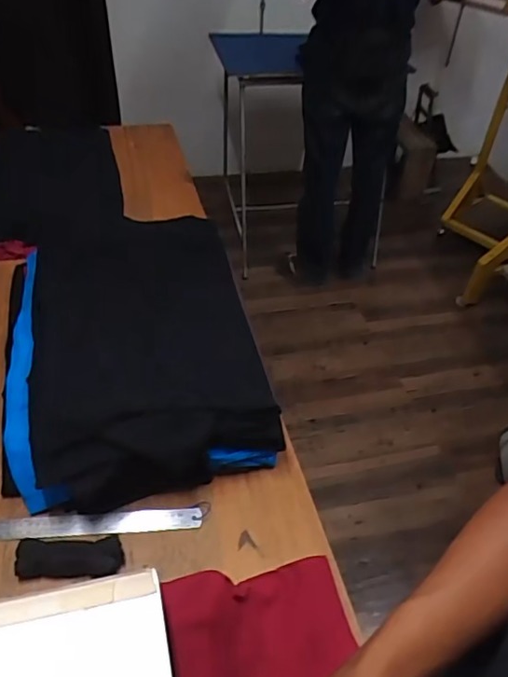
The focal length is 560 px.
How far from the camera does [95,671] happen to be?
18.85 inches

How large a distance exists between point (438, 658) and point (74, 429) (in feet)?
1.716

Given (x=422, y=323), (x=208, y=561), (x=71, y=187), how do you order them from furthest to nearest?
(x=422, y=323), (x=71, y=187), (x=208, y=561)

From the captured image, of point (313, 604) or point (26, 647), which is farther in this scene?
point (313, 604)

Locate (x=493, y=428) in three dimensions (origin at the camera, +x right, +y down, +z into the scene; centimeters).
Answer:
(83.5, 31.5, 191.5)

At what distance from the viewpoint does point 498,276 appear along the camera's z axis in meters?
2.401

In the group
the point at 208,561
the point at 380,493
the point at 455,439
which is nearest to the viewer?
the point at 208,561

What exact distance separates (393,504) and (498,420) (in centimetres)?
55.5

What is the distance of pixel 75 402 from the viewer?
0.801 m

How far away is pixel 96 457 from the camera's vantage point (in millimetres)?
709

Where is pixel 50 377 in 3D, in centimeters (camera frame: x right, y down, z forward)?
(-31.1, 6.0, 85.6)

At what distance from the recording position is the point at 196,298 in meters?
1.015

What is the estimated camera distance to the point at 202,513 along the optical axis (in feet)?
2.495

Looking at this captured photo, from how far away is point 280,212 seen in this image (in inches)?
101.67

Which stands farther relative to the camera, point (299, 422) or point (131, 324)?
point (299, 422)

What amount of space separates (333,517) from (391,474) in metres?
0.263

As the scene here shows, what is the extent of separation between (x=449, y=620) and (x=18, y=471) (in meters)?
0.573

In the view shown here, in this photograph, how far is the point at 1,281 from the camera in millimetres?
1092

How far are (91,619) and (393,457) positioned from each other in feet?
4.689

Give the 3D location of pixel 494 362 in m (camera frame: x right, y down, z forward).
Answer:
(0.911, 0.092, 2.093)

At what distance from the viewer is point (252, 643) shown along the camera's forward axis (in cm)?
63.3

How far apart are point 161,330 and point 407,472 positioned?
111.4 cm

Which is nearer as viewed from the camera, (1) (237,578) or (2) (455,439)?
(1) (237,578)
